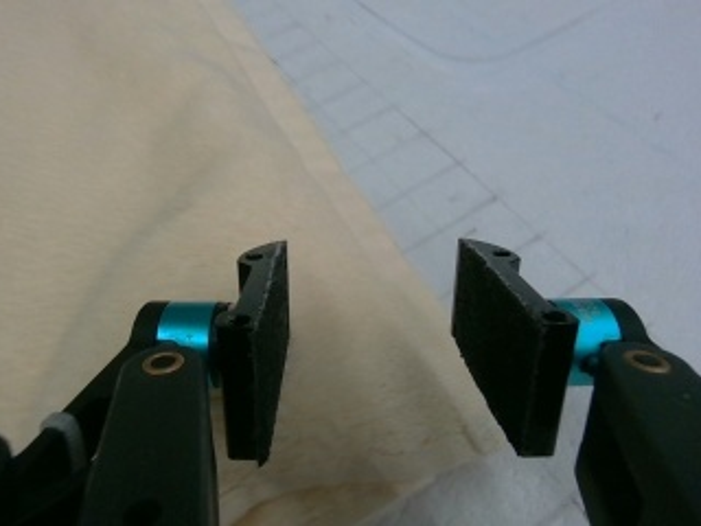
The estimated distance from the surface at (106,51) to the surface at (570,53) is 21.2 cm.
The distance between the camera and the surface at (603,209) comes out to 15.6 cm.
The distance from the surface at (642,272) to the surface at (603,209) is 2.4 cm.
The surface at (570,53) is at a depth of 19.9 cm.
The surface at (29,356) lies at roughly 13.9 cm from the camera.
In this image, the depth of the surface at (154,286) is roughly 14.1 cm.
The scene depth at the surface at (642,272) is 14.3 cm.
